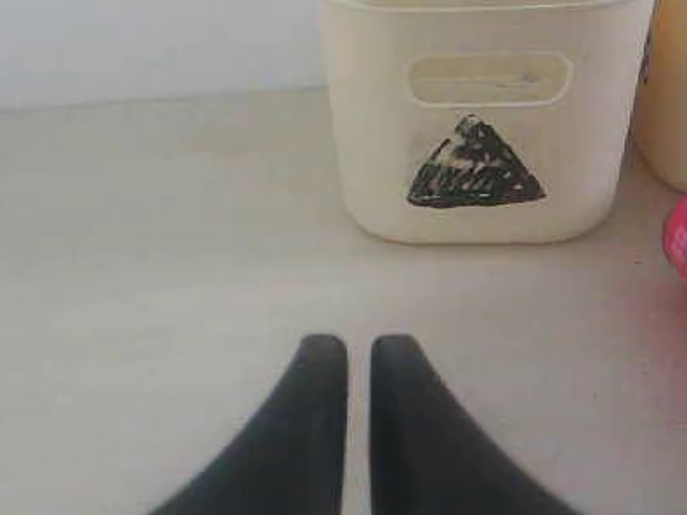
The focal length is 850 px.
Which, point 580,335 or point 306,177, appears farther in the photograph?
point 306,177

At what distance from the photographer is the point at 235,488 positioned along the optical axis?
3.01 inches

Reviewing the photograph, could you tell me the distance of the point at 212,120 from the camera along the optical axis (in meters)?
0.632

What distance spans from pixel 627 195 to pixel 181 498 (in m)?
0.476

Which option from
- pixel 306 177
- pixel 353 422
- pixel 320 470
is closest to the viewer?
pixel 320 470

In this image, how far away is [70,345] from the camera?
43.4 cm

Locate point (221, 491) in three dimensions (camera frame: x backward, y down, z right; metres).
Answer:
(-0.076, 0.020, -0.010)

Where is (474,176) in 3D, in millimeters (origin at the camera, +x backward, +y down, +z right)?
(-438, -42, 68)

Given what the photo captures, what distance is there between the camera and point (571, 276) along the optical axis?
1.480 feet

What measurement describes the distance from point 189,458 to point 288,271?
0.132m

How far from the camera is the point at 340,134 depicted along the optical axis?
17.88 inches

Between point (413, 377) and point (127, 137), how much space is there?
55.1 cm

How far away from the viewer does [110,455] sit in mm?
374

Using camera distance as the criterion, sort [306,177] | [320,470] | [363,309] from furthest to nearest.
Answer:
[306,177] > [363,309] > [320,470]

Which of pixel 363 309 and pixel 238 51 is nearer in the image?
pixel 363 309

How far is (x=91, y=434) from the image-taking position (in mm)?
384

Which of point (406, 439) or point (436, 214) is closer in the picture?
point (406, 439)

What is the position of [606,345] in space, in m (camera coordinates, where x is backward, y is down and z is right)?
(-0.406, 0.042, 0.125)

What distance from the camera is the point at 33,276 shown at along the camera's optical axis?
0.484 m

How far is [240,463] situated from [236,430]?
30.6 centimetres

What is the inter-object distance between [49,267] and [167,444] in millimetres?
162

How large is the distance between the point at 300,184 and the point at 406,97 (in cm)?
15.4

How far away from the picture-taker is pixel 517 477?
0.075 metres
